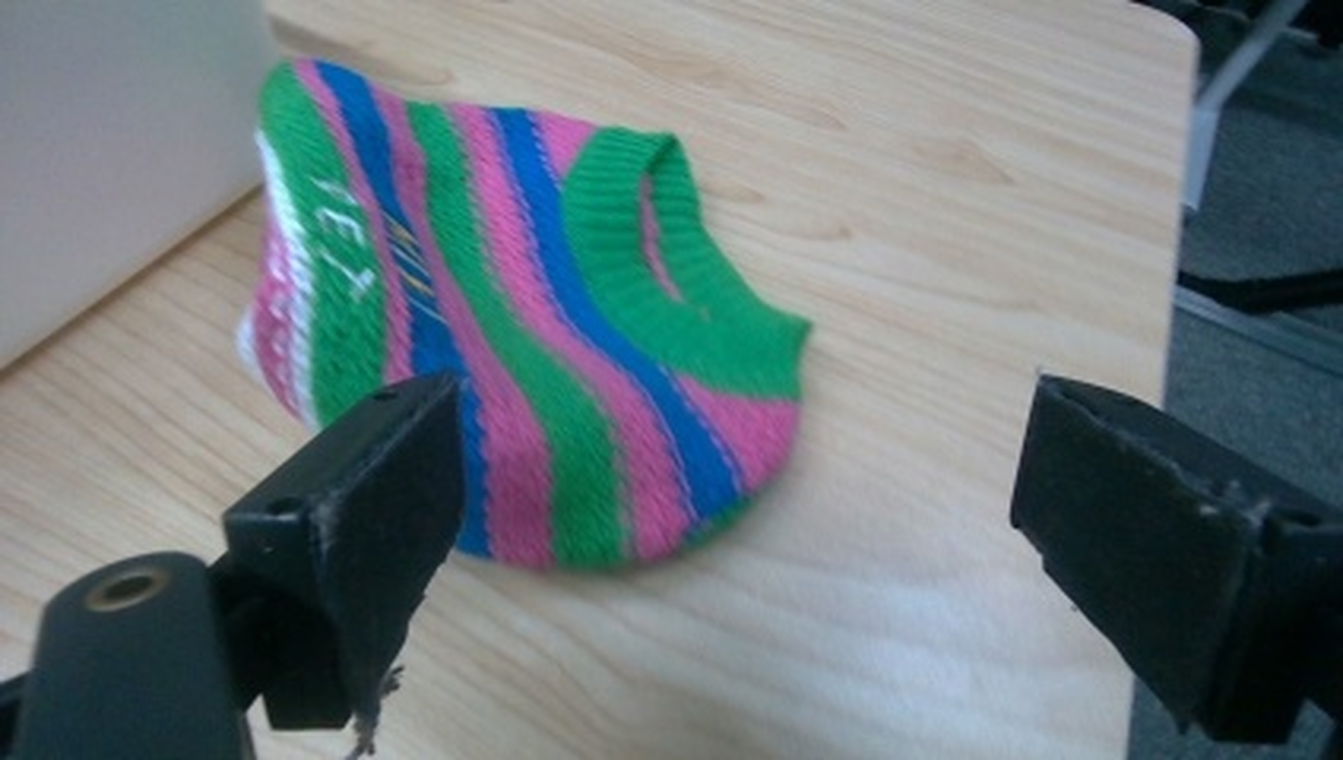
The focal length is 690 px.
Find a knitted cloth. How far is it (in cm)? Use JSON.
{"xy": [492, 251], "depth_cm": 19.6}
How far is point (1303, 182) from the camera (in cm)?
131.0
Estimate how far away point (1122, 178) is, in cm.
27.3
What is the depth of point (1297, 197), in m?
1.278
